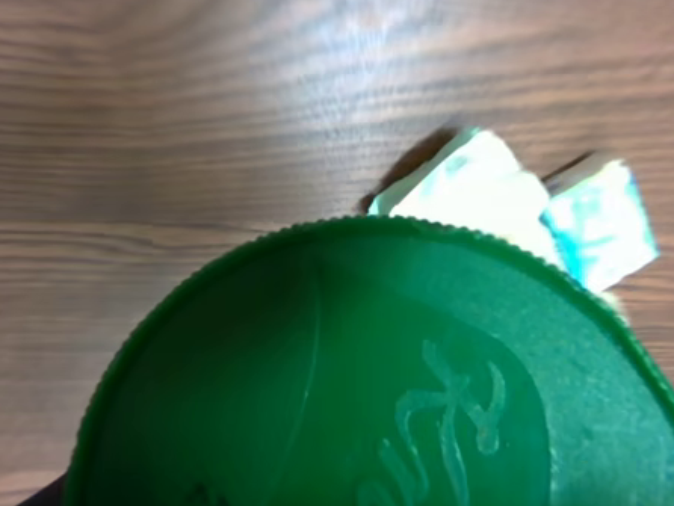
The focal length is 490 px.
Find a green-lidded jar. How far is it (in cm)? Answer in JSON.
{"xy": [390, 385], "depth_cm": 5.8}
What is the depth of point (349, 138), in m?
0.274
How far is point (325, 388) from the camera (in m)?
0.058
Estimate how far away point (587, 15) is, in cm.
27.7
